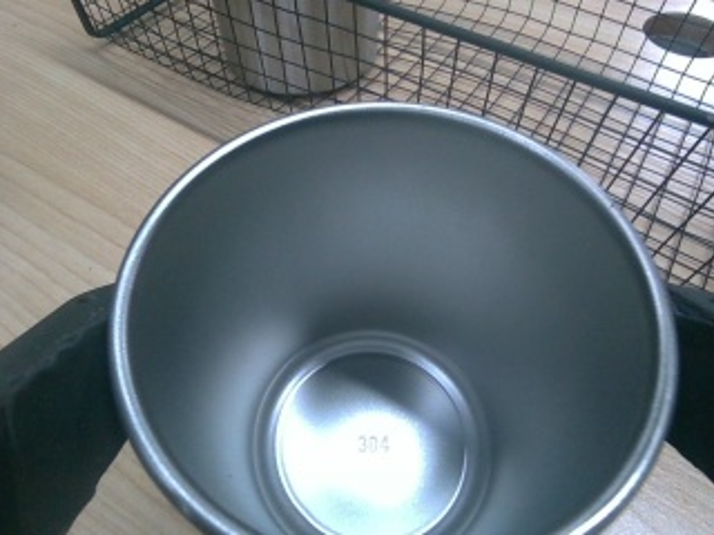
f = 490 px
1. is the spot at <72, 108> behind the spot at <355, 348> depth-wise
Yes
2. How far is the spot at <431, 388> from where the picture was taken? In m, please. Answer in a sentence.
The camera is 0.122 metres from the spot at <431, 388>.
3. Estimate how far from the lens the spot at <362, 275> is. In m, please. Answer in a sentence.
I'd estimate 0.115 metres.
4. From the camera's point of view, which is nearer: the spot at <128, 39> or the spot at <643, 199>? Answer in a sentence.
Pretty sure it's the spot at <643, 199>.
